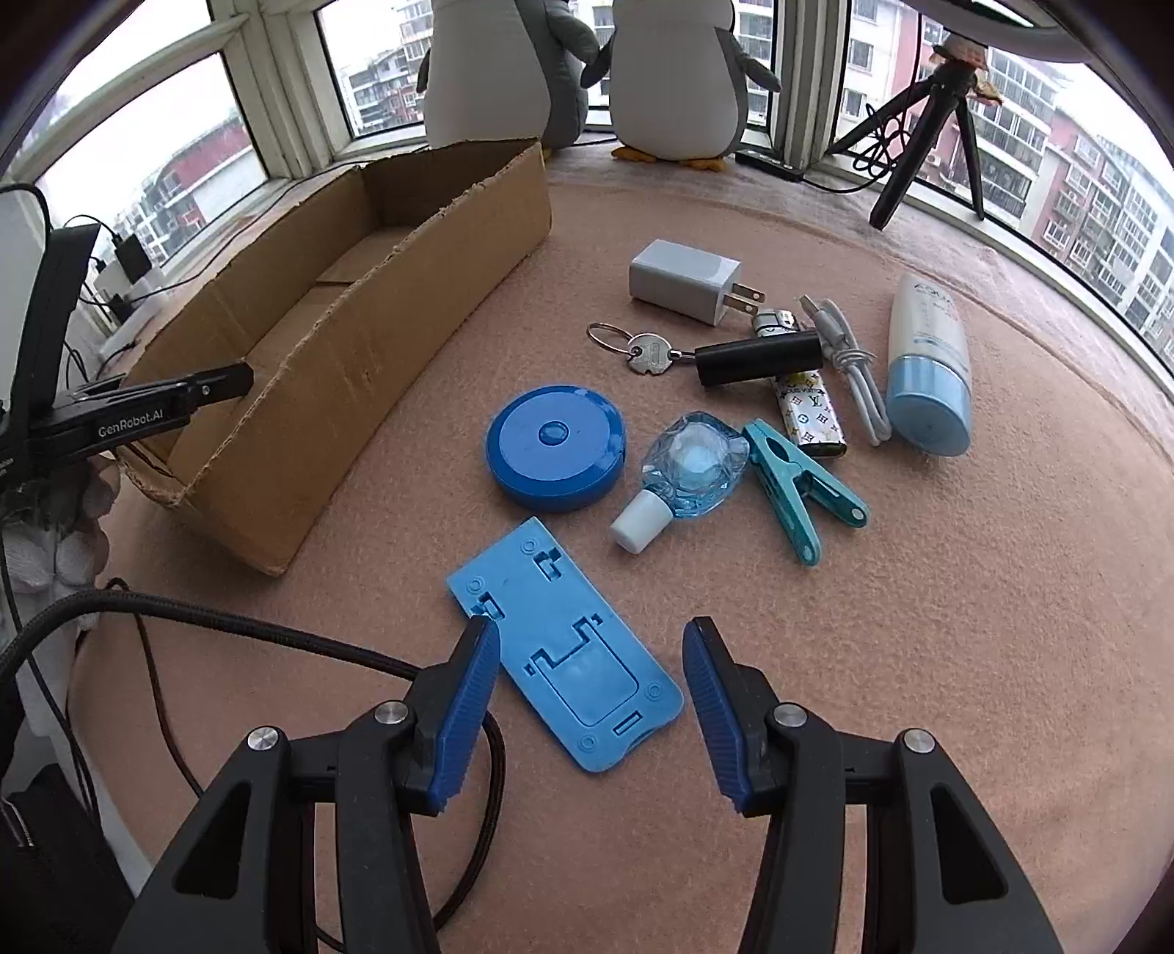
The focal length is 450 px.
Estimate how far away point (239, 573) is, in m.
0.153
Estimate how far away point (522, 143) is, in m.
0.200
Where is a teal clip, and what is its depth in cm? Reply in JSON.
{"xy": [789, 475], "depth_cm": 14.2}
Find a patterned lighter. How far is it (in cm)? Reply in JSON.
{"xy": [805, 405], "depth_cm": 15.9}
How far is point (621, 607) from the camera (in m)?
0.139
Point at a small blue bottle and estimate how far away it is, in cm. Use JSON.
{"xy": [695, 465], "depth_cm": 14.4}
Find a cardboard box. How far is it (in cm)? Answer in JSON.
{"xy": [340, 303], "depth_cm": 12.6}
